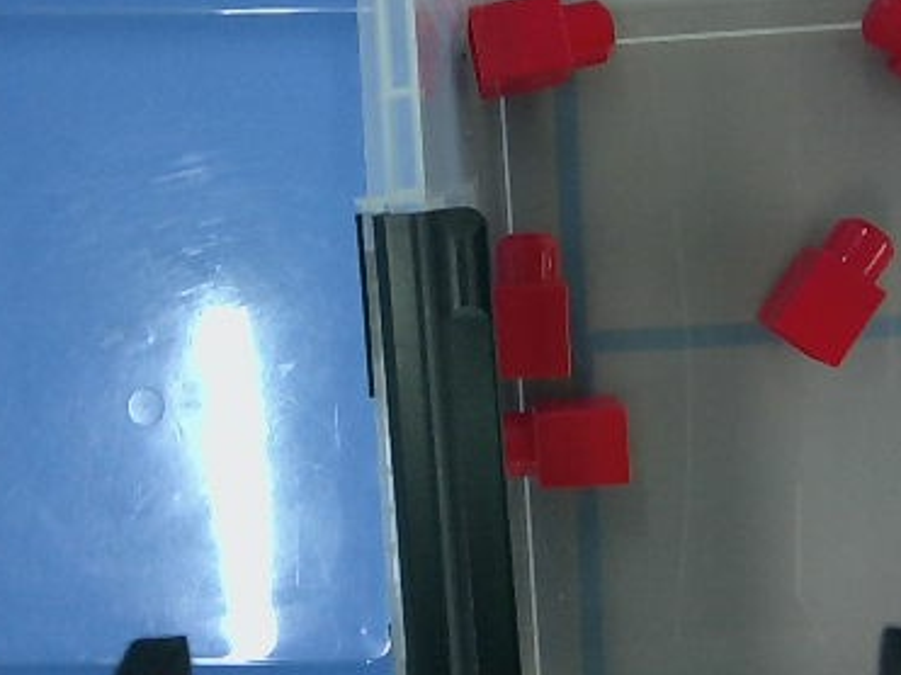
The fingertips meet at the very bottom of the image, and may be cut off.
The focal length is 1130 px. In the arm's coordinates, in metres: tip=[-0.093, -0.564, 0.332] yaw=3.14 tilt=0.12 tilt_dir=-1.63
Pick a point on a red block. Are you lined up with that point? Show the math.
Red block: pixel (826, 297)
Spot straight below the gripper: (487, 464)
Error right in the image ≈ 0.140 m
Error up in the image ≈ 0.040 m
Image right, in the arm's axes = (cos(yaw), sin(yaw)) = (cos(3.14), sin(3.14)) = (-1.000, 0.002)
Image up, in the arm's axes = (-sin(yaw), cos(yaw)) = (-0.002, -1.000)
Move = error right · image right + error up · image up = 0.140 · (-1.000, 0.002) + 0.040 · (-0.002, -1.000) = (-0.140, -0.040) m
New position = tip + move = (-0.093, -0.564) + (-0.140, -0.040) = (-0.233, -0.604) m
Distance to move = √((-0.140)² + (-0.040)²) = 0.146 m
Lined up (within 0.02 m)? 0.146 ≥ 0.02, so no
